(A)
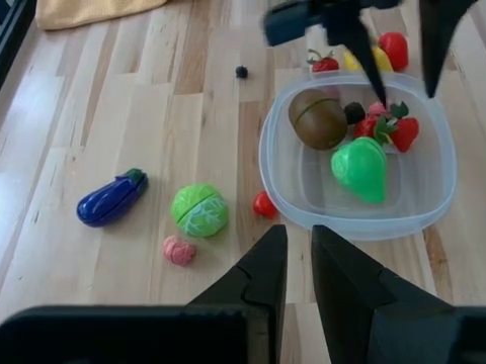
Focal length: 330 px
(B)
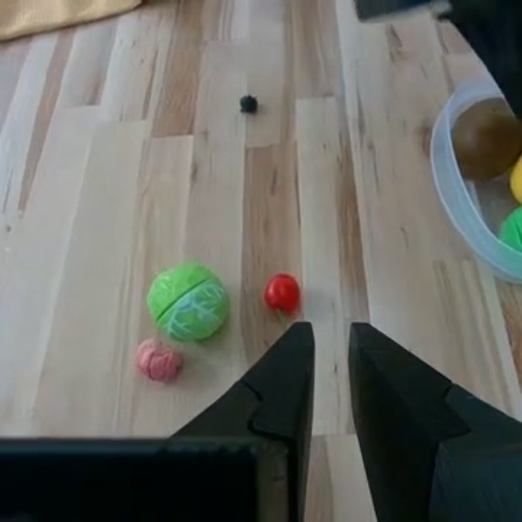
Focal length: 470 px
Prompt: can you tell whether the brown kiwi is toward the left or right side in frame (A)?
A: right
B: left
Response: A

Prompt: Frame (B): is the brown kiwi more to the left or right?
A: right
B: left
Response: A

